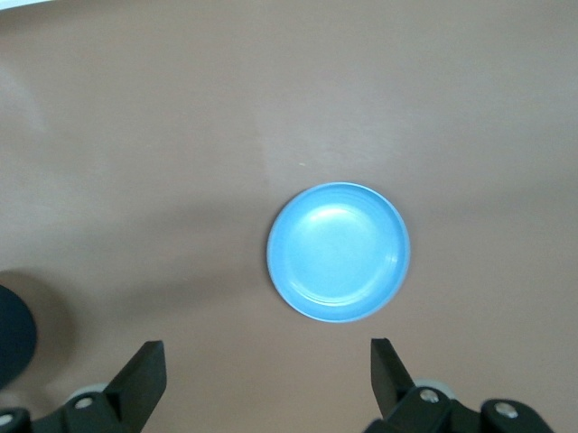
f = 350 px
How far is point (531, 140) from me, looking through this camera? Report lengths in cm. It's 50.8 centimetres away.
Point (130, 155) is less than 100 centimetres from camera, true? Yes
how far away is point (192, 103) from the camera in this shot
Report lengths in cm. That's 46.6 centimetres.
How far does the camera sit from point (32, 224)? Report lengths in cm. It's about 46.6 centimetres away.
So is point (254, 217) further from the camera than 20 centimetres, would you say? Yes
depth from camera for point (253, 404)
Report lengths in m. Maybe 0.519 metres.
